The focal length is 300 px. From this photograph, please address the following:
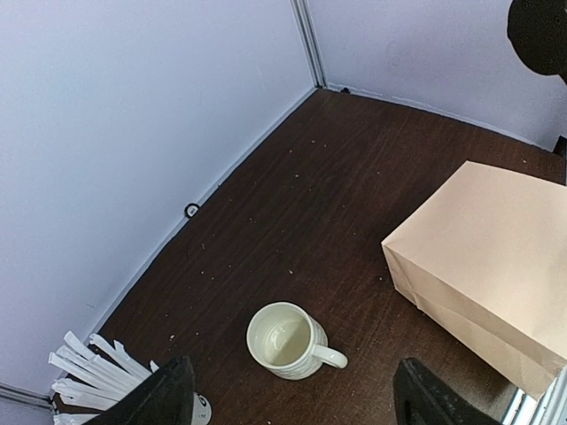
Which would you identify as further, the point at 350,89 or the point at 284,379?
the point at 350,89

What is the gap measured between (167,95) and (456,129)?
25.05 inches

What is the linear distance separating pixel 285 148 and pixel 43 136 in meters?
0.524

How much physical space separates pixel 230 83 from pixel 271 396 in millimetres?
642

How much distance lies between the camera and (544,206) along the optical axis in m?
0.272

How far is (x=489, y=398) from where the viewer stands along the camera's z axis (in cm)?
29.9

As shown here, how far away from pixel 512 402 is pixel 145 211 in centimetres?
74.8

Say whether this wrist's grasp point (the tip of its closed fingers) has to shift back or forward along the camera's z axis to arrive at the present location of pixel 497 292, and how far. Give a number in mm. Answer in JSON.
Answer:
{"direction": "forward", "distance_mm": 152}

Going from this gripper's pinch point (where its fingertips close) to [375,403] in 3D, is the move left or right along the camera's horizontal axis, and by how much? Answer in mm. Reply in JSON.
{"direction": "right", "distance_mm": 115}

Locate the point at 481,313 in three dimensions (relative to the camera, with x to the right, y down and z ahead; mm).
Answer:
(195, 95, 254)

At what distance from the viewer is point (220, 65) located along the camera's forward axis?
59.5cm

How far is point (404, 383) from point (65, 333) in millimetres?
715

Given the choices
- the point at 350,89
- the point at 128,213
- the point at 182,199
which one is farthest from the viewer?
the point at 350,89

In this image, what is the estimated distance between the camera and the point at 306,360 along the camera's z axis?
0.344 metres

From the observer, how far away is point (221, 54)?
58.4 cm

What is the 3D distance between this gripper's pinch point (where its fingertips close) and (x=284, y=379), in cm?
36.0

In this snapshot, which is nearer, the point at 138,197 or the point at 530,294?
the point at 530,294

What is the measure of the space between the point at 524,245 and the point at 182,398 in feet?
1.124

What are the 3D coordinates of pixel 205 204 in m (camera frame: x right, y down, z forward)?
(-0.198, -0.039, 0.665)

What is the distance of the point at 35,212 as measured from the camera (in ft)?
1.309

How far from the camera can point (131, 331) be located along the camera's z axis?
0.518m

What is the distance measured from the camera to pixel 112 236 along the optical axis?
0.548 metres

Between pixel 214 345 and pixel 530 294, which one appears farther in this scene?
pixel 214 345

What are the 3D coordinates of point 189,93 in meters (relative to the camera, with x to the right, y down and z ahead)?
(-0.217, -0.271, 0.569)

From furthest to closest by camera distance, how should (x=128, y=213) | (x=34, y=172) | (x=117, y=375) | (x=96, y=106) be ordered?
(x=128, y=213)
(x=96, y=106)
(x=34, y=172)
(x=117, y=375)

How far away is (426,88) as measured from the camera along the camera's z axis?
2.192 feet

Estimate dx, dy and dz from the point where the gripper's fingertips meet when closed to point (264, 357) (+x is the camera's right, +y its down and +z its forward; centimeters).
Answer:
(-3.8, 13.2, 28.4)
